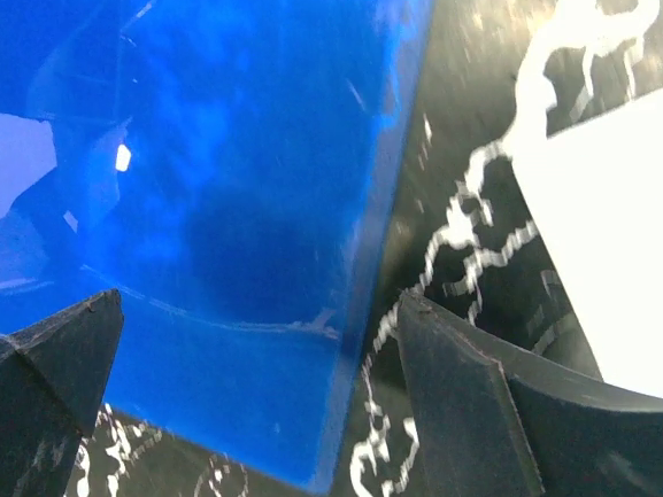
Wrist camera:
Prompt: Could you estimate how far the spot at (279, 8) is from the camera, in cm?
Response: It's about 14.4 cm away.

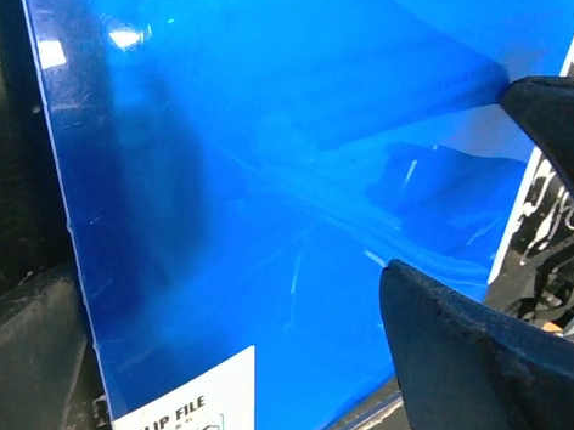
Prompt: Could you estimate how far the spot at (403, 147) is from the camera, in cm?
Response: It's about 20.5 cm away.

